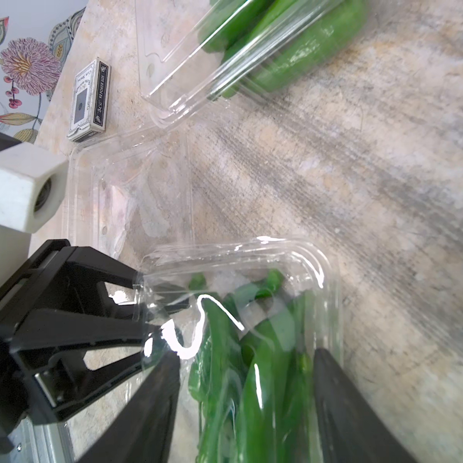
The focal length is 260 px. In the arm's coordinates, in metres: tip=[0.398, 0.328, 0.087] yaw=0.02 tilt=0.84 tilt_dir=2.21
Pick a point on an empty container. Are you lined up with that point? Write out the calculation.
Empty container: pixel (123, 191)
Going straight down, the gripper lands at: (314, 333)
Error right in the image: about -0.211 m
Error up in the image: about 0.116 m
Image right, in the arm's axes = (cos(yaw), sin(yaw)) = (cos(0.02), sin(0.02)) = (1.000, 0.020)
Image up, in the arm's axes = (-sin(yaw), cos(yaw)) = (-0.020, 1.000)
Move = error right * image right + error up * image up = -0.211 * (1.000, 0.020) + 0.116 * (-0.020, 1.000) = (-0.213, 0.112) m
Goal = tip + move = (0.398, 0.328) + (-0.213, 0.112) = (0.185, 0.440) m
Length of the move = sqrt((-0.213)^2 + 0.112^2) = 0.241 m
Lined up (within 0.02 m)? 0.241 >= 0.02, so no
